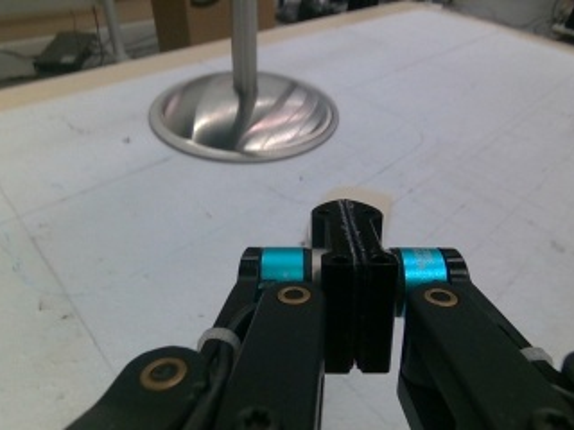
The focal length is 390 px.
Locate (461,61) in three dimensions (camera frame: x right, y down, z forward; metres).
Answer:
(0.198, -0.174, 0.430)

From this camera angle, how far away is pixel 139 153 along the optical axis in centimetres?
26.7

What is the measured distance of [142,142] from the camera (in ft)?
0.907

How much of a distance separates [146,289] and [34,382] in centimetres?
5.3

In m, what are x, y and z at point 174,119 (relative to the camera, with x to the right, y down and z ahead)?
(-0.082, -0.070, 0.290)

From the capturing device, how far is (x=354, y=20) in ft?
1.709

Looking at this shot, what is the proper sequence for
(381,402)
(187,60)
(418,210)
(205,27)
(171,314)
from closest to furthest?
(381,402), (171,314), (418,210), (187,60), (205,27)

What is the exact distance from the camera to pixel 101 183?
241mm

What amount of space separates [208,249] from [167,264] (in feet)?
0.070

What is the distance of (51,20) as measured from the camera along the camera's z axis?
2128 mm

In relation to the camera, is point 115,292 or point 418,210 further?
point 418,210

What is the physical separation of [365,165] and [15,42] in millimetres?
2489

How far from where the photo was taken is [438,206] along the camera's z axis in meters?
0.238

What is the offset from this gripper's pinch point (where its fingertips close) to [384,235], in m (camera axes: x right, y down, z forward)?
(0.040, 0.004, 0.105)

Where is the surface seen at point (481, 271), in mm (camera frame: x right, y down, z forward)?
(103, 30, 200)

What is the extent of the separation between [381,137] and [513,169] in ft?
0.322

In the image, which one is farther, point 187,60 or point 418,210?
point 187,60

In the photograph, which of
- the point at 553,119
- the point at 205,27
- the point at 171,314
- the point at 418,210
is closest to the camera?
the point at 171,314

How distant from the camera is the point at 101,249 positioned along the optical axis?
0.202 meters

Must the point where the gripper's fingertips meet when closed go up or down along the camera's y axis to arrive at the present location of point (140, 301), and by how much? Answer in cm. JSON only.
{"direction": "down", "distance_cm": 3.2}

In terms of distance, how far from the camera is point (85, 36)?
209.0 cm

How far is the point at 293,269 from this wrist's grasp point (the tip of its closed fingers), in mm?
39

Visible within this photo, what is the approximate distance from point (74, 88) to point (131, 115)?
73 millimetres

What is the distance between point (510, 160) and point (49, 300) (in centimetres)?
30.2

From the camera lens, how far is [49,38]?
2.121 meters

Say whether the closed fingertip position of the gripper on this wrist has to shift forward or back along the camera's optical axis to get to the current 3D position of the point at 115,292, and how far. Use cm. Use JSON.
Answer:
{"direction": "forward", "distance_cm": 7.0}
